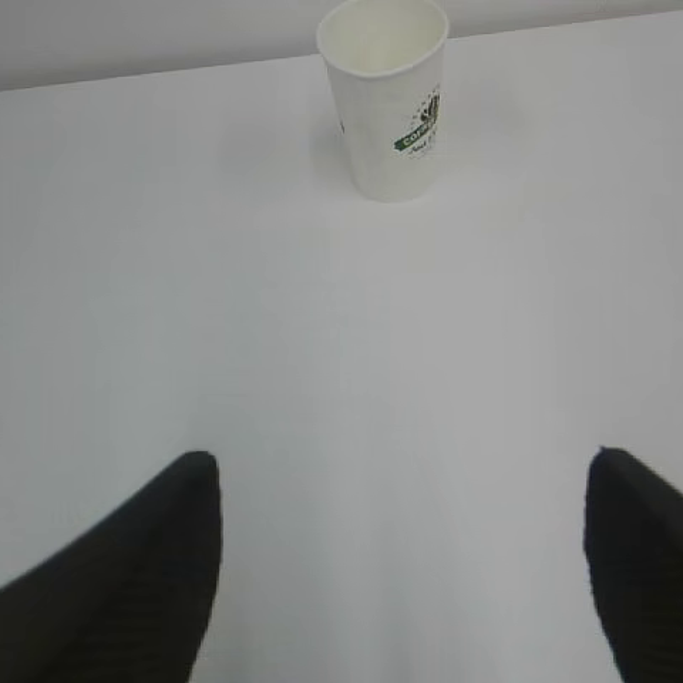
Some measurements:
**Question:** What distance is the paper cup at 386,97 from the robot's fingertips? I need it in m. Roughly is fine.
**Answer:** 0.34 m.

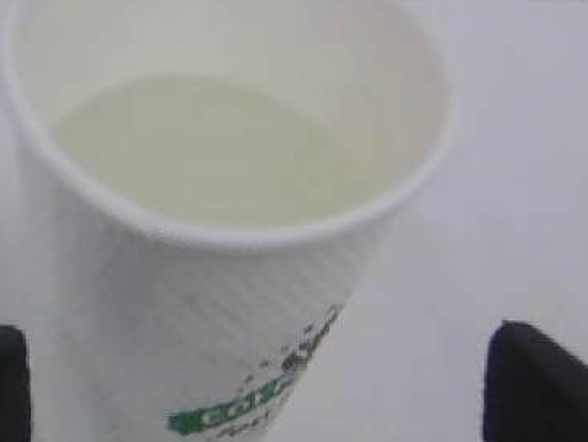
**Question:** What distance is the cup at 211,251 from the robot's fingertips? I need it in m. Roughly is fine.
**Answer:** 0.03 m.

